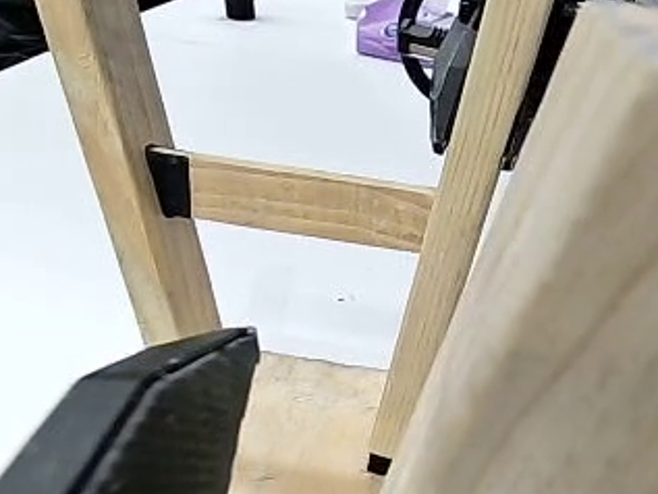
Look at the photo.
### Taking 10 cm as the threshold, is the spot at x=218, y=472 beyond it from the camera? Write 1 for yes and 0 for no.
0

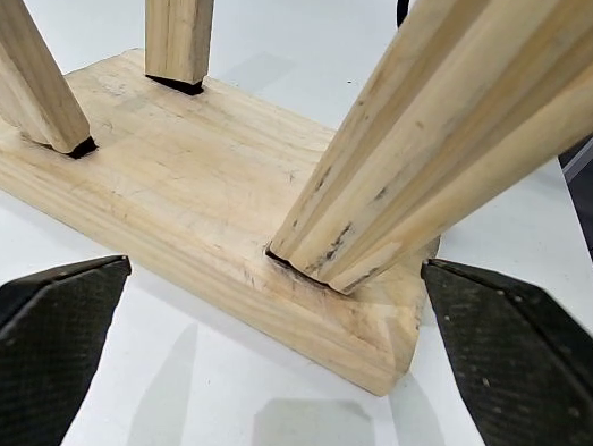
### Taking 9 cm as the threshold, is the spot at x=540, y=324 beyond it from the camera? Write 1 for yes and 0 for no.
0

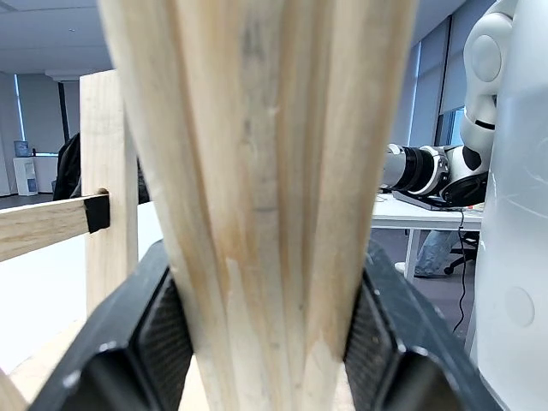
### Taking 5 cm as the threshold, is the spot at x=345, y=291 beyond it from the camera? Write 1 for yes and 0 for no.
1

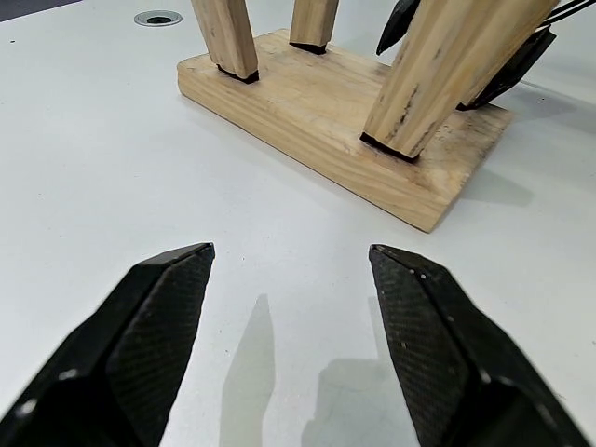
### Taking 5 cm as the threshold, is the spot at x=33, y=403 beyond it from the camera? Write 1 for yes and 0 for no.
1

